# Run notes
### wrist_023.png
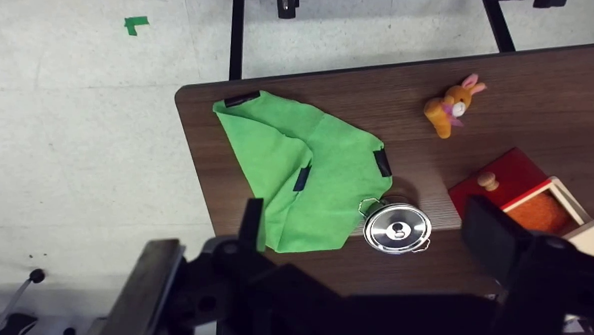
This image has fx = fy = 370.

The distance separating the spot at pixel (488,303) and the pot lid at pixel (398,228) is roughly 48.6 centimeters.
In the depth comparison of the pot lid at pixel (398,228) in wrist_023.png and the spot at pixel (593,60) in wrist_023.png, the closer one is the spot at pixel (593,60) in wrist_023.png.
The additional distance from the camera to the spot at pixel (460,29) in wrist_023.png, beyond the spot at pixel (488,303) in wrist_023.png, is 98.9 centimeters.
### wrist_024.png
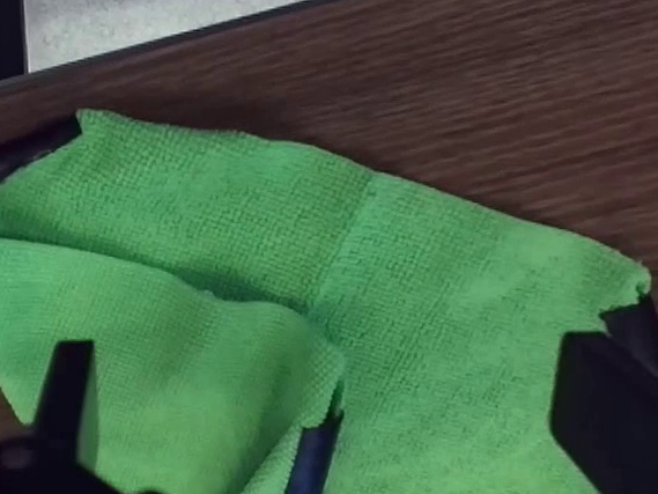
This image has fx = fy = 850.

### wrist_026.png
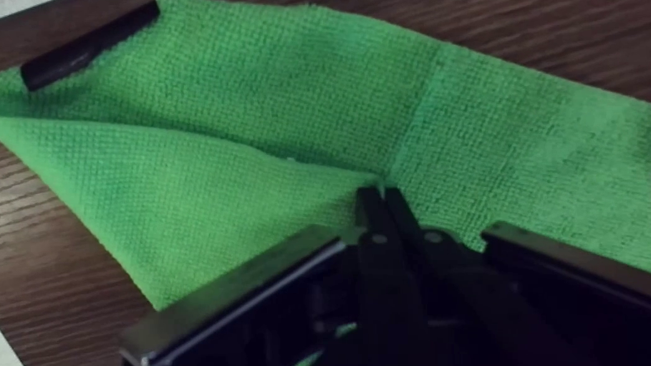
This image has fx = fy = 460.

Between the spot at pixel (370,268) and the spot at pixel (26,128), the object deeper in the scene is the spot at pixel (26,128).
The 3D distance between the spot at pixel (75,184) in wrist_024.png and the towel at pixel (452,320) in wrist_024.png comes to 12.9 centimeters.
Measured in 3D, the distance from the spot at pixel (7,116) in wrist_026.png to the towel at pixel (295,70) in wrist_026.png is 9.5 centimeters.
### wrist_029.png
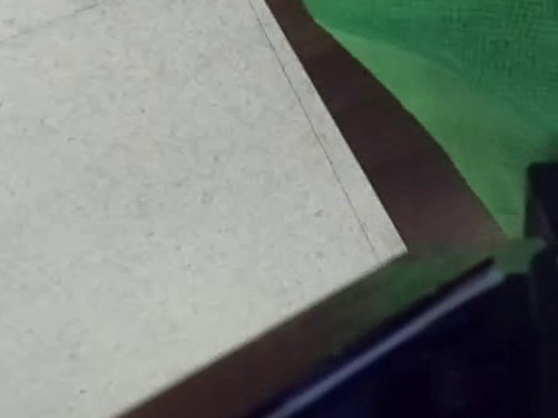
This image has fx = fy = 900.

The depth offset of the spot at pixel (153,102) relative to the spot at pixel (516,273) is 93.3 centimeters.
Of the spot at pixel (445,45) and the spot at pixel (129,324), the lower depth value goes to the spot at pixel (445,45).
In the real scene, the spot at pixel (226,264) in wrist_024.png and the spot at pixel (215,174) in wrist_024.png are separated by 3.1 centimeters, point to point.
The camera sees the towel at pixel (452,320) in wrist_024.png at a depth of 28.5 centimeters.
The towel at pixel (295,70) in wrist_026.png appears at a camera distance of 15.6 centimeters.
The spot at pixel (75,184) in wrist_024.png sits 25.7 centimeters from the camera.
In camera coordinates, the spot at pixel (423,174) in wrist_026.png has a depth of 16.6 centimeters.
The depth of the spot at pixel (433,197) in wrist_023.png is 55.4 centimeters.
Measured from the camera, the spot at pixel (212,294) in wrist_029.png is 121.8 centimeters away.
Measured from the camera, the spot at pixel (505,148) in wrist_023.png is 50.5 centimeters away.
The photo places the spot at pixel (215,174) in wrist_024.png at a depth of 26.2 centimeters.
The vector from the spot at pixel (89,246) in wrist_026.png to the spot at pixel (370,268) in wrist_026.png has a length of 13.0 centimeters.
